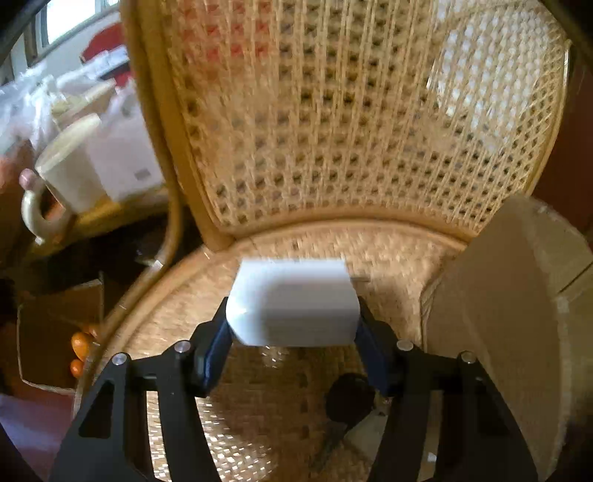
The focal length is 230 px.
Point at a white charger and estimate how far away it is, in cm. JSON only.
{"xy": [281, 301], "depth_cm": 9.8}
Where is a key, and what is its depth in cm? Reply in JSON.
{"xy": [351, 395], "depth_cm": 11.2}
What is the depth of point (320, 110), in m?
0.121
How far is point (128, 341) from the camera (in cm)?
12.6
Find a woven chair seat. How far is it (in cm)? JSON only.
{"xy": [264, 419], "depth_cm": 10.5}
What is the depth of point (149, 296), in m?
0.149
